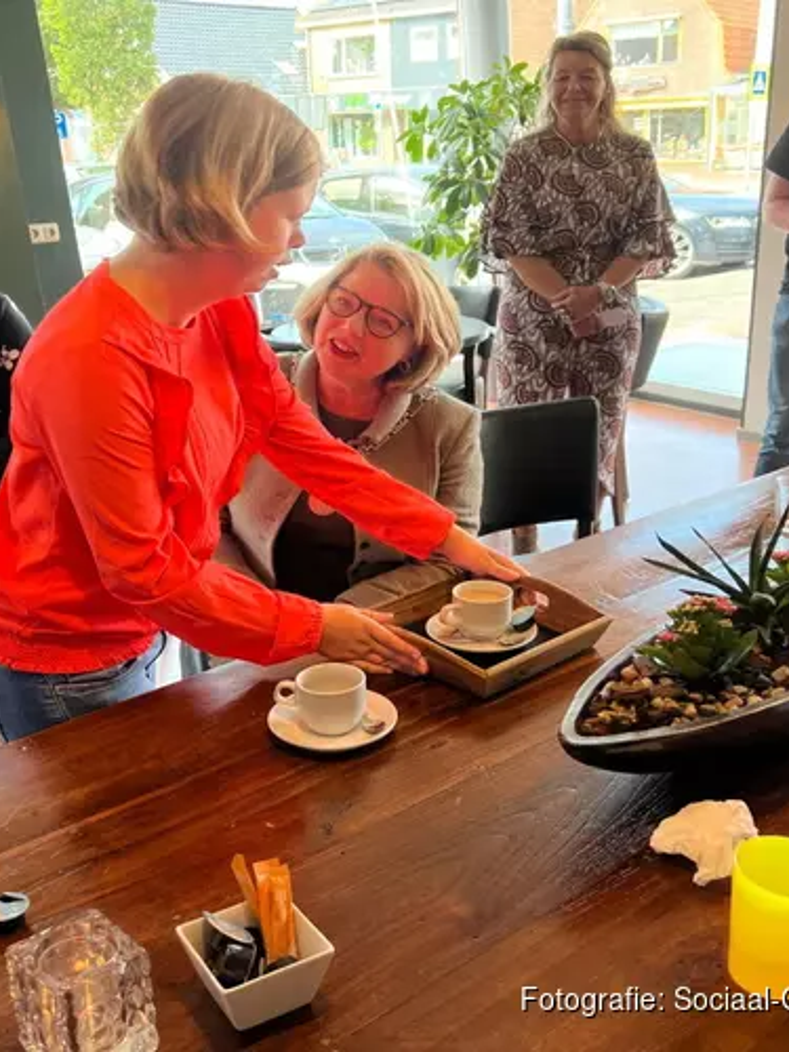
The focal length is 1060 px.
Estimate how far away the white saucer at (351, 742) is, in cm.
123.3
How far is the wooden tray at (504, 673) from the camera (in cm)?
140.1
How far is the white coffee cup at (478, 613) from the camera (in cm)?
142.4
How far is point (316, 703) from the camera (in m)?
1.23
